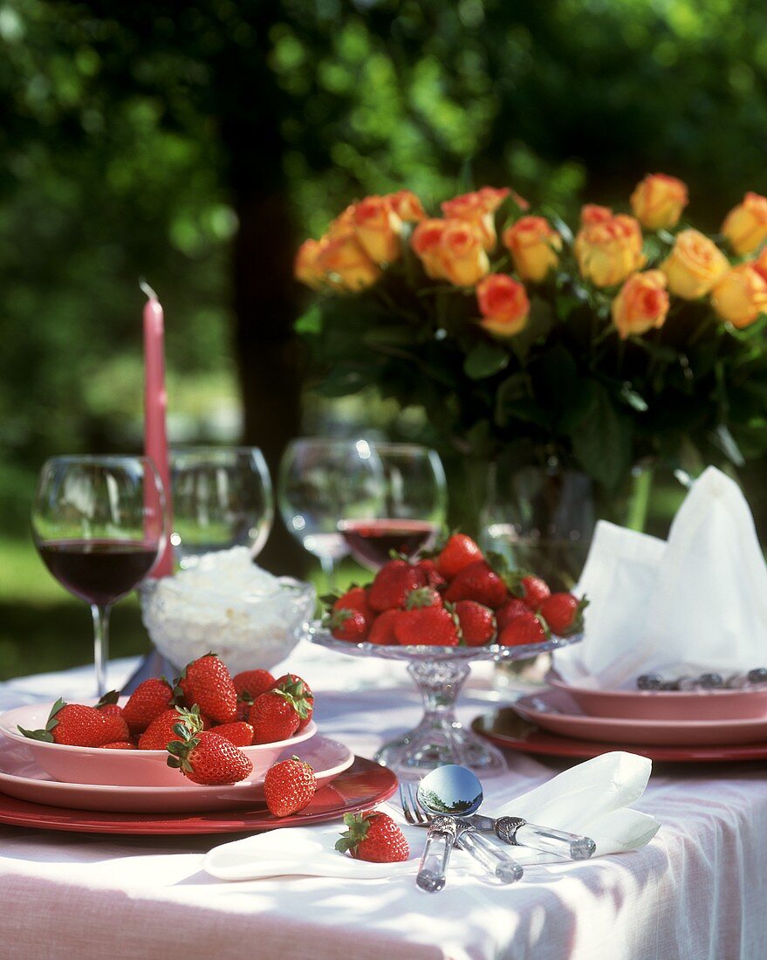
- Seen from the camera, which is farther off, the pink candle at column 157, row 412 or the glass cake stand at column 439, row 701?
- The pink candle, by depth.
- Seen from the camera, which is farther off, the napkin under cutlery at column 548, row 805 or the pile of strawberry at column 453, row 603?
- The pile of strawberry, by depth.
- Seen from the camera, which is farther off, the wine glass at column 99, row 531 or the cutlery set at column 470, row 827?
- The wine glass, by depth.
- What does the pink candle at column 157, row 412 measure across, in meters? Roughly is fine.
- Something like 0.02 meters.
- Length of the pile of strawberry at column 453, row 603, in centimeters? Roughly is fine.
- Roughly 18 centimeters.
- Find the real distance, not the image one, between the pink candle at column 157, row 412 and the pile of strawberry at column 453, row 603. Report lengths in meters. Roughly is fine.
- Around 0.41 meters, point to point.
